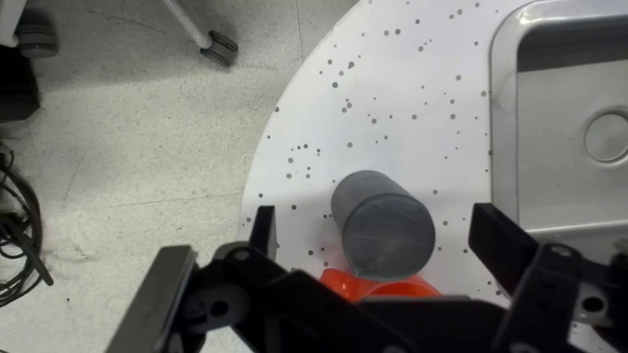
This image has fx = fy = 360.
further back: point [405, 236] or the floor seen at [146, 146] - The floor seen at [146, 146]
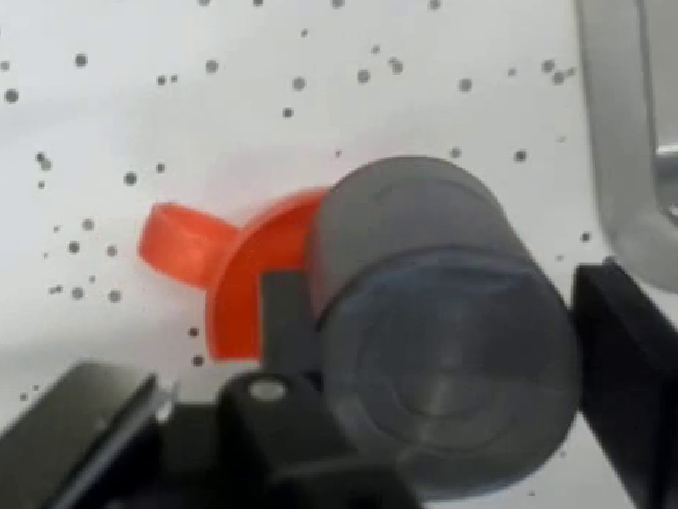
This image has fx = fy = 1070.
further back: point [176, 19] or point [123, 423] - Point [176, 19]
